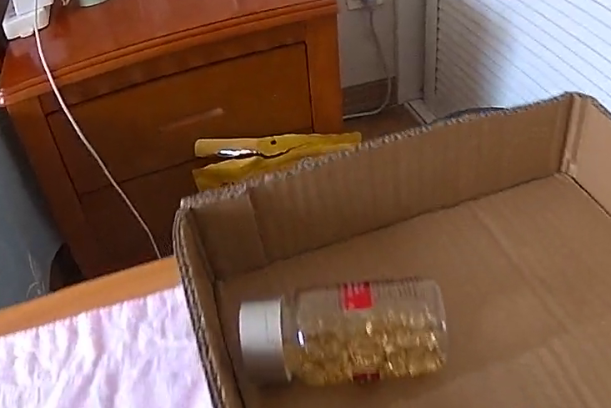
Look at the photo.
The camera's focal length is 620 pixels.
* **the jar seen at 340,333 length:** 9cm
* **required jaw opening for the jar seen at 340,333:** 4cm
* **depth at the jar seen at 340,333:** 27cm
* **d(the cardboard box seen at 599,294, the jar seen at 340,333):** 15cm
